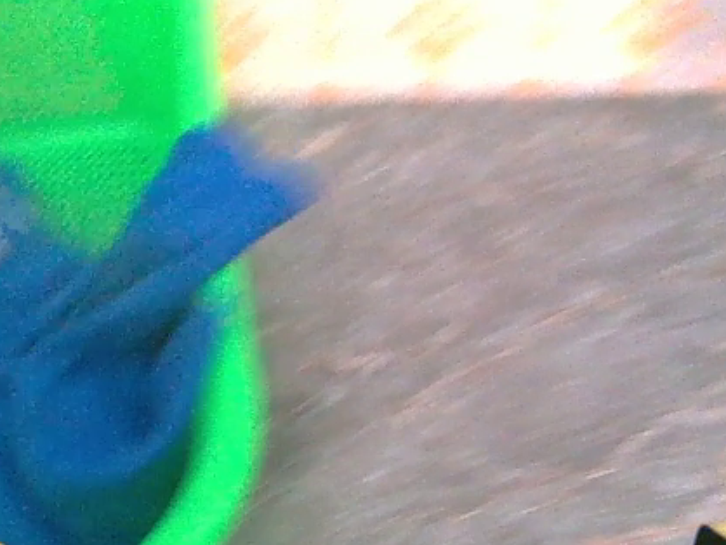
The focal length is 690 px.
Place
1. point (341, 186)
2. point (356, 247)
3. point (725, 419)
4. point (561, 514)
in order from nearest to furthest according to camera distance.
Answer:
point (561, 514), point (725, 419), point (356, 247), point (341, 186)

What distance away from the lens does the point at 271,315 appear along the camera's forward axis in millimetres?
340

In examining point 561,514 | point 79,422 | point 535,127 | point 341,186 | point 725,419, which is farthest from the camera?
point 535,127

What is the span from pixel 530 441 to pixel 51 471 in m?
0.191

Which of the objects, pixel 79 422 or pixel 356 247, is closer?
pixel 79 422

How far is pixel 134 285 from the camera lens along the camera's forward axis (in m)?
0.223

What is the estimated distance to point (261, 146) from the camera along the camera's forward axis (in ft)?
1.416

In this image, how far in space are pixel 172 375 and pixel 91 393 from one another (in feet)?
0.120

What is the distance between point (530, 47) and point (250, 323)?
277 mm

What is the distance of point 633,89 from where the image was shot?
0.476 meters

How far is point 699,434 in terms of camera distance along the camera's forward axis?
0.968ft

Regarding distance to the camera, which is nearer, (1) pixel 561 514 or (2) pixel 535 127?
(1) pixel 561 514

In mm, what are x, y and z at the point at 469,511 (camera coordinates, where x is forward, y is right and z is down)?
(271, 43, 96)

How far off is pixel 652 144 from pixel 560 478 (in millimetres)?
246

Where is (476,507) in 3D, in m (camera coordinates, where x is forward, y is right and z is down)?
(0.272, 0.046, 0.095)

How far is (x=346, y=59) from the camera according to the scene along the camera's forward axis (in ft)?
1.531

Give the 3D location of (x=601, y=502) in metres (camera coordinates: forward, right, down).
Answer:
(0.274, 0.096, 0.093)

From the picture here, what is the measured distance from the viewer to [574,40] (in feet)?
1.534

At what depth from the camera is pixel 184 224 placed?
0.223 meters

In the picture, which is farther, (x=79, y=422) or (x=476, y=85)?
(x=476, y=85)

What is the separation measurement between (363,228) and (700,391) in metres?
0.186

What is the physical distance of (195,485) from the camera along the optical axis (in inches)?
6.98

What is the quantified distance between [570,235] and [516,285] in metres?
0.051
